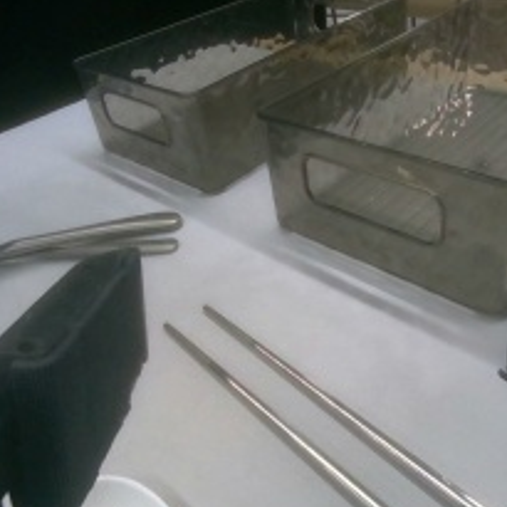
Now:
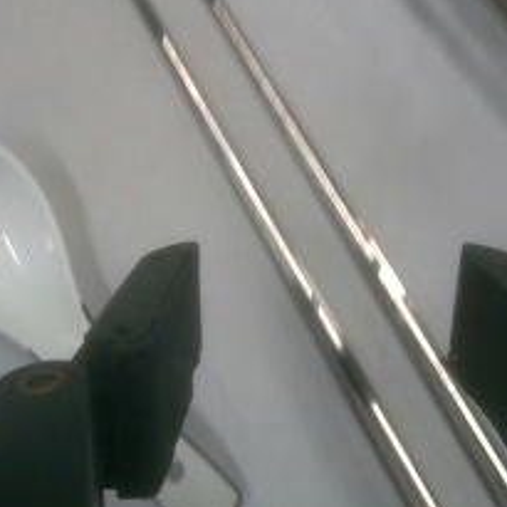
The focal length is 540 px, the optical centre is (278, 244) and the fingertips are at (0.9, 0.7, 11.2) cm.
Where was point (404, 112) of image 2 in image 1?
[421, 379]
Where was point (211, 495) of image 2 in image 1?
out of view
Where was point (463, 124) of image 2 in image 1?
[467, 375]
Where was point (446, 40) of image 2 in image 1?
[427, 327]
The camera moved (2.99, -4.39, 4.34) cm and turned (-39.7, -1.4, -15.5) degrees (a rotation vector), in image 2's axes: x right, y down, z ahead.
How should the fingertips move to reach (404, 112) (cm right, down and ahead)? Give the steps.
Match in image 1: (421, 379)
Lens distortion: small
With the camera's turn undone = (421, 379) rotated by (39.7, 1.4, 15.5) degrees = (453, 29)
Shift in y = 29 − 112 = -83 px
Pixels from centre = 29 − 244 = -215 px
Depth = (focal length × move down − pixels from centre × move ahead) ÷ shift = (540 × (-4.39) − (-215) × 4.34) ÷ (-83) = (-2370.6 − (-933.1)) ÷ (-83) = -1437.5 ÷ (-83) = 17.3 cm
Right of the camera = (x − centre x) × depth ÷ focal length = (404 − 278) × 17.3 ÷ 540 = 4.0 cm
Down from the camera = (y − centre y) × depth ÷ focal length = (112 − 244) × 17.3 ÷ 540 = -4.2 cm
From the fingertips = (right, down, depth) − fingertips = (4.0, -4.2, 17.3) − (0.9, 0.7, 11.2) = (3.1, -4.9, 6.1) cm
Between the fingers? no
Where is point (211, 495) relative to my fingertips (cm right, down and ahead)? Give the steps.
Match in image 1: out of view, so can't triangulate
Depth ≈ 14.0 cm
Right of the camera = (x − centre x) × depth ÷ focal length = (211 − 278) × 14.0 ÷ 540 = -1.7 cm
Down from the camera = (y − centre y) × depth ÷ focal length = (495 − 244) × 14.0 ÷ 540 = 6.5 cm
From the fingertips = (right, down, depth) − fingertips = (-1.7, 6.5, 14.0) − (0.9, 0.7, 11.2) = (-2.6, 5.8, 2.8) cm
Between the fingers? no
